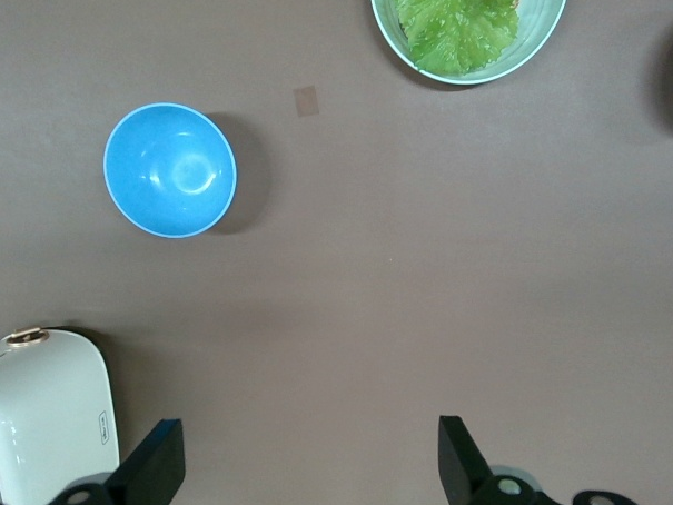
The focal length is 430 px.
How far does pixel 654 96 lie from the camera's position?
46.7 centimetres

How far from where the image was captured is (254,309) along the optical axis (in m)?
0.523

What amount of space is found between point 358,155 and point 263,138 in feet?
0.354

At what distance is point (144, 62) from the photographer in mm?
468

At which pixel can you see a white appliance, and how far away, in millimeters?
(43, 419), 419 millimeters

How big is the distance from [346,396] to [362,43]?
1.358 ft

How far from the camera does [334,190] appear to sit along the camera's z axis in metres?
0.493

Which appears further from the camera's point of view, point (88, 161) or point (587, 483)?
point (587, 483)

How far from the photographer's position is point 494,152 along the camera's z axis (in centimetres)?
48.1

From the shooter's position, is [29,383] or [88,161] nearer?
[29,383]

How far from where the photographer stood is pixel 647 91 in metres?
0.466

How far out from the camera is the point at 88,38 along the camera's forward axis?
0.464 metres

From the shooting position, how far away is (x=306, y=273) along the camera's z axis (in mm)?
512

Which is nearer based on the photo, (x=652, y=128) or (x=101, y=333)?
(x=652, y=128)

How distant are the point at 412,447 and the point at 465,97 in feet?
1.433

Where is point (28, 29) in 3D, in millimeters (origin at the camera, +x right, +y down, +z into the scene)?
(-327, -236, 463)

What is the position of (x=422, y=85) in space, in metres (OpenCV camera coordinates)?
(0.093, -0.181, 0.468)

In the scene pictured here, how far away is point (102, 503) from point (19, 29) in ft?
1.791
